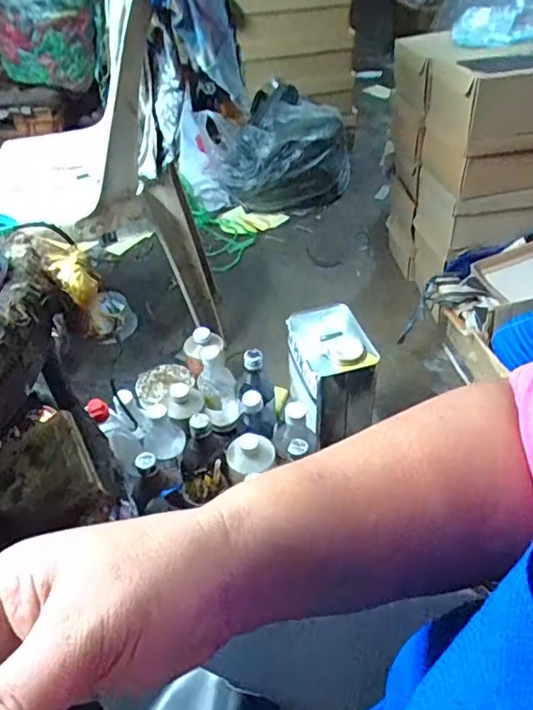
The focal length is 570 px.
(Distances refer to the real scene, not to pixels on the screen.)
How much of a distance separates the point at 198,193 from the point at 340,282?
52.1 centimetres

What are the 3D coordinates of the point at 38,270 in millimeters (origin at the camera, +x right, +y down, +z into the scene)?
(-203, -75, 506)

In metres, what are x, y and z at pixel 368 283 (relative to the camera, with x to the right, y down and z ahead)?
(0.249, -0.173, 1.382)

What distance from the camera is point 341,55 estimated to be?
1.570 meters

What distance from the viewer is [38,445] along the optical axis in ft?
2.032

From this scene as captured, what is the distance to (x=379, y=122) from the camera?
211.7 centimetres

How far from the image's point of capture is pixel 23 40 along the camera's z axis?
147.1 cm

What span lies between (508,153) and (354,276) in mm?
480

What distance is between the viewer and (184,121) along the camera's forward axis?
1615 millimetres

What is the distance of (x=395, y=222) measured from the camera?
4.366 feet

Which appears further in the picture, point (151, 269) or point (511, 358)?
point (151, 269)

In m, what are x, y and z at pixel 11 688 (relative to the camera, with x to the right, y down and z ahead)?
(-0.074, 0.096, 0.164)

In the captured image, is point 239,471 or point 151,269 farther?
point 151,269

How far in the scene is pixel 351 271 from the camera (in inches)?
55.16

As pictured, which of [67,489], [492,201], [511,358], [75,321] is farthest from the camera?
[492,201]

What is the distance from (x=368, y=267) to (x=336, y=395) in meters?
0.575

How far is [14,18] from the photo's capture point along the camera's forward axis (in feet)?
4.941

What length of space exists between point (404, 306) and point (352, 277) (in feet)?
0.481

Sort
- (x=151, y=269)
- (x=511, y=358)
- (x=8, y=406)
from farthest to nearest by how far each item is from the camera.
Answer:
(x=151, y=269) > (x=511, y=358) > (x=8, y=406)

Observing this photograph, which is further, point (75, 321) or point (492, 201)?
point (492, 201)

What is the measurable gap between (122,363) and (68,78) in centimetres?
91.4

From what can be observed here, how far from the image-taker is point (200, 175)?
5.268 feet

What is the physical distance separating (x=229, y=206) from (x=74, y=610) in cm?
154.2
